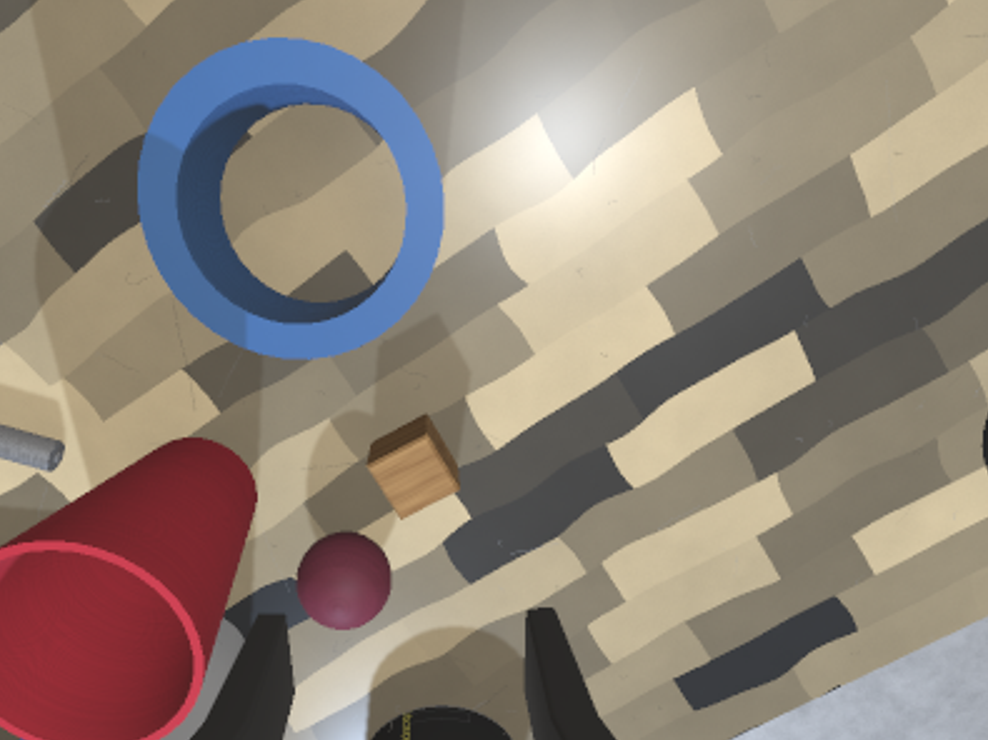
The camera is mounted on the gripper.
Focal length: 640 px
How far to the left or right of where the gripper is pointing is point (809,533) (m)? Round it. Leave out the unit. Positive means right.
Answer: +0.19
Gripper fingertips — closer to the cup at (96,621) or the ball at (343,581)?
Answer: ball
Is it a move to the right to line the TCP up with the roll of tape at (196,183)? (yes/no)
Answer: No.
How far is point (356,51) laterally from where the fingertips are (m)? Round it. Leave out the unit. Count right as positive.
Answer: -0.02
What's nearer the fingertips, point (293,446) or the cube at (413,466)?
Answer: cube at (413,466)
In the direction the gripper is pointing, how far off is the roll of tape at (196,183) (m)? Round it. Leave out the unit.
Answer: 0.13
Depth to point (809,533), please. [m] Round it. Leave out the unit.
Answer: 0.30
Compute the depth of point (356,51) in camera coordinates. [m] Round it. Leave out the unit.
Answer: 0.24
